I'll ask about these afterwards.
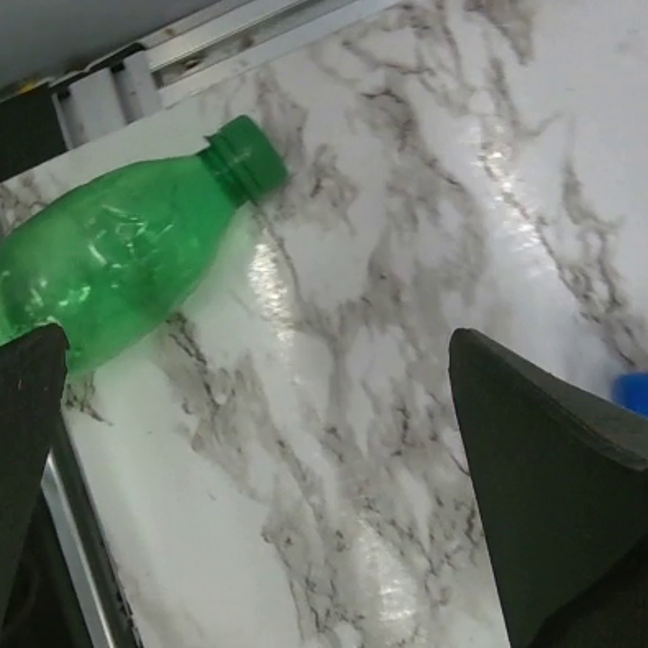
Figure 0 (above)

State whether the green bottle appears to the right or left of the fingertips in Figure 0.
Left.
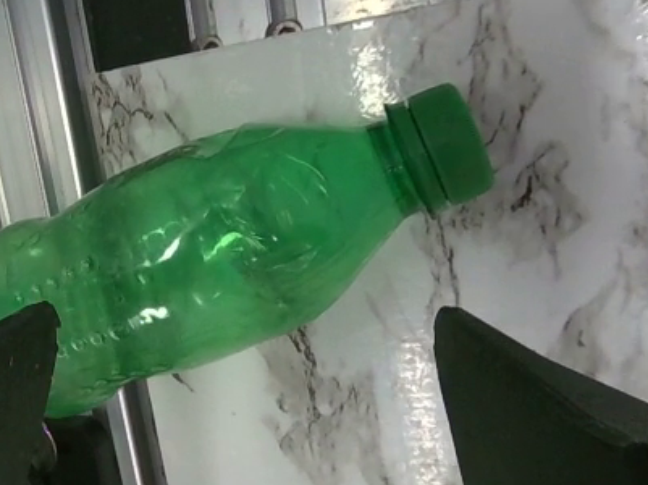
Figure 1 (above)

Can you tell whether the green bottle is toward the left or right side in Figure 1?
Left.
